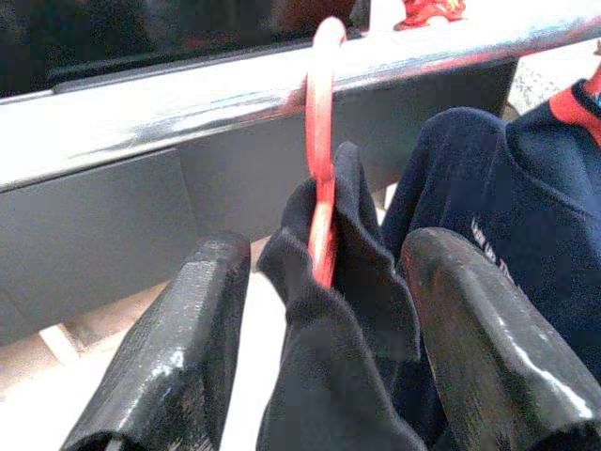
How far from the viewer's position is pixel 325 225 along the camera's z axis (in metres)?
0.142

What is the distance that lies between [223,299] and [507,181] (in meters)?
0.281

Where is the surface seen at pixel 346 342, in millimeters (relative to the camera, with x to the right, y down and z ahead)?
(11, 31, 101)

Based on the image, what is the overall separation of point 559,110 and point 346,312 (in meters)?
0.223

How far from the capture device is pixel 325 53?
0.433 feet

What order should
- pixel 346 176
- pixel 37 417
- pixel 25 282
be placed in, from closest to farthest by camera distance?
pixel 346 176, pixel 25 282, pixel 37 417

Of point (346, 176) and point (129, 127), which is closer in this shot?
point (129, 127)

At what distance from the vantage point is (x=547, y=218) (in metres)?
0.258

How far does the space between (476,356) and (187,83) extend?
0.384 ft

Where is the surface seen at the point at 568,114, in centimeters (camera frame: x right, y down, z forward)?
(16.4, -7.0, 23.4)

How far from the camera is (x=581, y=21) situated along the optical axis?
0.605ft

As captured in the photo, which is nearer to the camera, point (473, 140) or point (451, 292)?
point (451, 292)

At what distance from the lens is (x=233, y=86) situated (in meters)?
0.132

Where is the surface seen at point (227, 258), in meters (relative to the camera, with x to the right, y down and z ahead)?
(-0.016, 0.007, 0.082)

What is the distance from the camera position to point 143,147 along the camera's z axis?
13.2 cm

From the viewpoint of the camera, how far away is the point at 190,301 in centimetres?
6.6

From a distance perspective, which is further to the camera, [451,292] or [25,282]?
[25,282]

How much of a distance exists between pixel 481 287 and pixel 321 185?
8.6 centimetres

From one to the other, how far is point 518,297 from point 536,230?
23.6 cm

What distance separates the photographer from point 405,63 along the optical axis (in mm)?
155

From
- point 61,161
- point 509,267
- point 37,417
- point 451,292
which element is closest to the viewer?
point 451,292

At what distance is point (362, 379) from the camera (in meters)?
0.093
